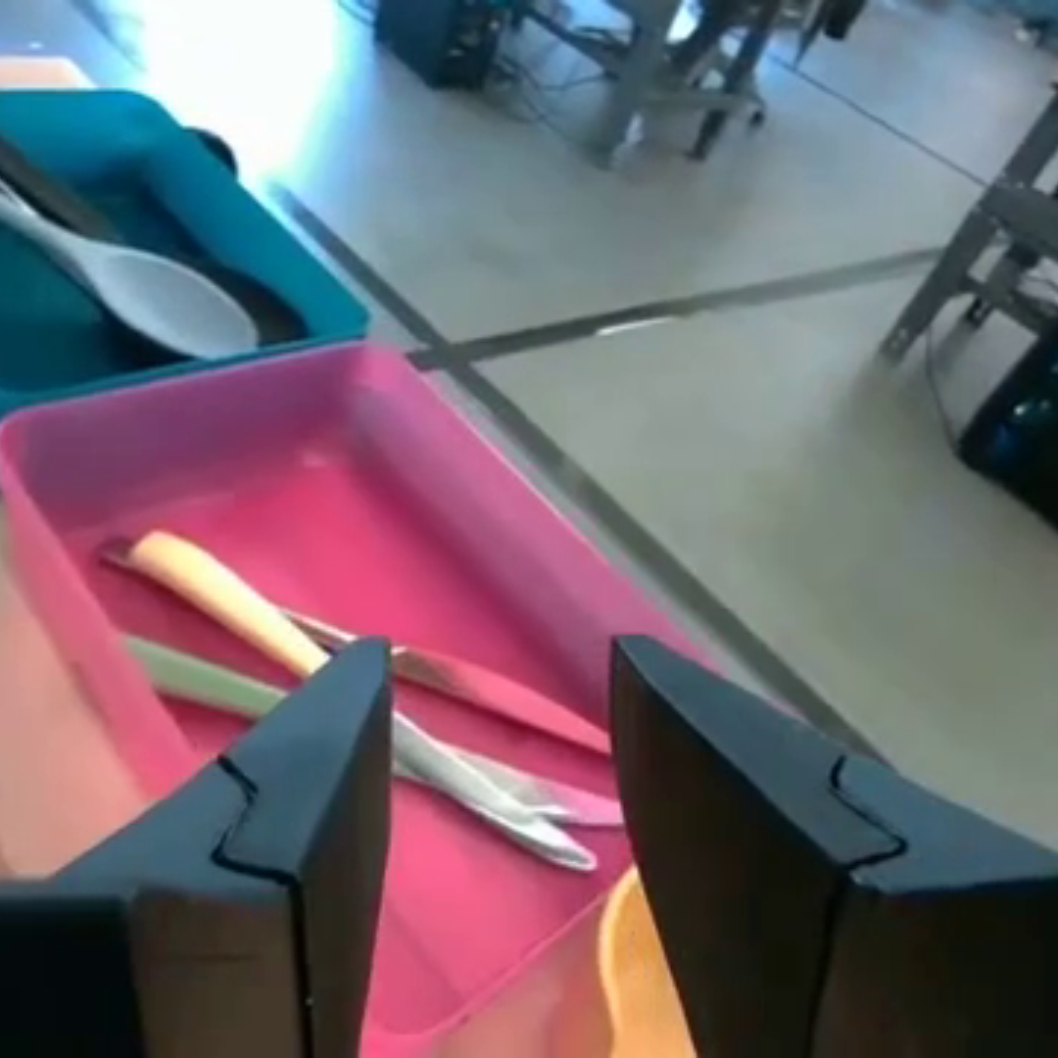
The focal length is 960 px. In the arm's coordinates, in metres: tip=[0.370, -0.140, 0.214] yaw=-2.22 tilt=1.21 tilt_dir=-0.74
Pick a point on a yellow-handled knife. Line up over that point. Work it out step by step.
Yellow-handled knife: at (227, 601)
Spot straight below the gripper: below the image
Offset right in the image ≈ -0.045 m
Offset up in the image ≈ 0.193 m
Image right, in the arm's axes = (cos(yaw), sin(yaw)) = (cos(-2.22), sin(-2.22)) = (-0.605, -0.797)
Image up, in the arm's axes = (-sin(yaw), cos(yaw)) = (0.797, -0.605)
Move = offset right × image right + offset up × image up = -0.045 × (-0.605, -0.797) + 0.193 × (0.797, -0.605) = (0.181, -0.081) m
New position = tip + move = (0.370, -0.140) + (0.181, -0.081) = (0.551, -0.221) m
Distance to move = √(0.181² + (-0.081)²) = 0.198 m
Lined up to begin with (within 0.02 m)? 0.198 ≥ 0.02, so no
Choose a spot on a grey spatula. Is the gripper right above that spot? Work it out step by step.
Grey spatula: at (127, 271)
Spot straight below the gripper: below the image
Offset right in the image ≈ -0.123 m
Offset up in the image ≈ 0.357 m
Image right, in the arm's axes = (cos(yaw), sin(yaw)) = (cos(-2.22), sin(-2.22)) = (-0.605, -0.797)
Image up, in the arm's axes = (-sin(yaw), cos(yaw)) = (0.797, -0.605)
Move = offset right × image right + offset up × image up = -0.123 × (-0.605, -0.797) + 0.357 × (0.797, -0.605) = (0.359, -0.118) m
New position = tip + move = (0.370, -0.140) + (0.359, -0.118) = (0.729, -0.258) m
Distance to move = √(0.359² + (-0.118)²) = 0.378 m
Lined up (within 0.02 m)? 0.378 ≥ 0.02, so no
